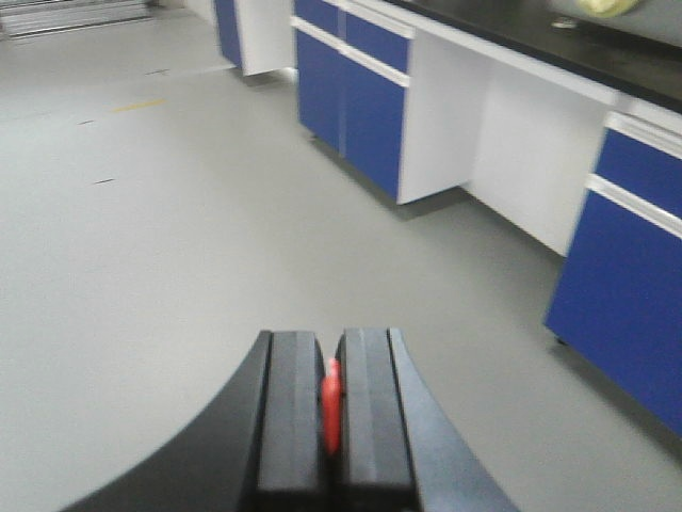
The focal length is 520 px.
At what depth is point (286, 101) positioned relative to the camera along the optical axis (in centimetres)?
272.0

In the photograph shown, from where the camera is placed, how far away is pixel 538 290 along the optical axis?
1574mm

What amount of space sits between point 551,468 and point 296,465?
1.250 meters

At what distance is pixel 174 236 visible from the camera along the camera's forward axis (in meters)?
1.788

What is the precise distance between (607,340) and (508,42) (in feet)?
2.313

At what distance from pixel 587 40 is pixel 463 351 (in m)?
0.794

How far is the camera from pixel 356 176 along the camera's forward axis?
2.113 m

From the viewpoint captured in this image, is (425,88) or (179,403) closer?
(179,403)

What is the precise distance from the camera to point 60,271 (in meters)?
1.646

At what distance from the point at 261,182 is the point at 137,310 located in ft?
2.476

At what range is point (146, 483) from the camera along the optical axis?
0.068 m

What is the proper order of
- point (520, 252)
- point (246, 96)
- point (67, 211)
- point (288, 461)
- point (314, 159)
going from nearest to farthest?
point (288, 461) < point (520, 252) < point (67, 211) < point (314, 159) < point (246, 96)

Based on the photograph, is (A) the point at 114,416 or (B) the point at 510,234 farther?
(B) the point at 510,234

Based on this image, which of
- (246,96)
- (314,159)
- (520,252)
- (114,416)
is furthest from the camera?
(246,96)

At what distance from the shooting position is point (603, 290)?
116.2cm

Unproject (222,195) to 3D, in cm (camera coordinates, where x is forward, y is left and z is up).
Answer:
(199.6, 40.6, 13.9)

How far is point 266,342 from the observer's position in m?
0.106

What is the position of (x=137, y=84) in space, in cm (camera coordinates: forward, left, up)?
(289.9, 104.8, 81.0)

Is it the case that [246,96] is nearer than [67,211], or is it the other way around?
[67,211]

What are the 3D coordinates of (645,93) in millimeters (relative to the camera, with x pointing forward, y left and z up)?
(937, -560, 246)

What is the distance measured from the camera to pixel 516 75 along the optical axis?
1.619 m

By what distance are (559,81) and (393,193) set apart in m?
0.804

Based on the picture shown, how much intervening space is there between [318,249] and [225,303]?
368mm
